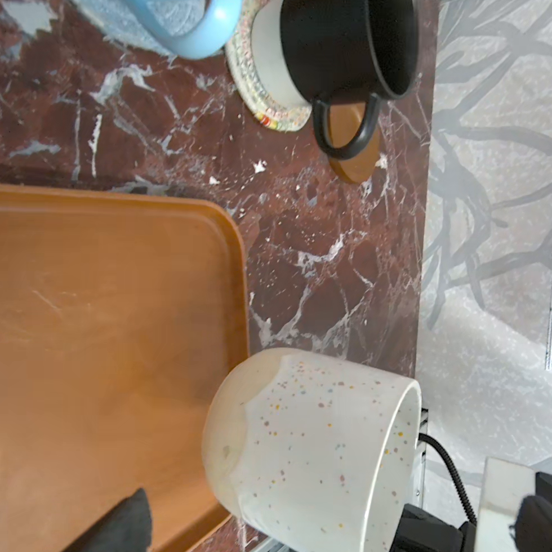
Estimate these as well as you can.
Operator: Tell me which way, left or right, the TCP should go for the orange-brown tray seen at (19, 329). Reply in plain English.
Robot: The answer is left.
Operator: Must the jaws be moved left so they line up with the black cup seen at (350, 24)?
Robot: Nope.
Operator: how much further does the gripper need to advance to be level with the orange-brown tray seen at (19, 329)
Reply in plain English.
Robot: Around 9.6 centimeters to go.
Operator: Distance of the white speckled cup seen at (312, 425) from the gripper fingertips? Reply in plain English.
Robot: About 7.4 centimeters from the white speckled cup seen at (312, 425).
Operator: Tell me the along-axis distance from the gripper's tips to the black cup seen at (350, 24). Reply in plain English.
Robot: 22.3 centimeters along the approach axis.
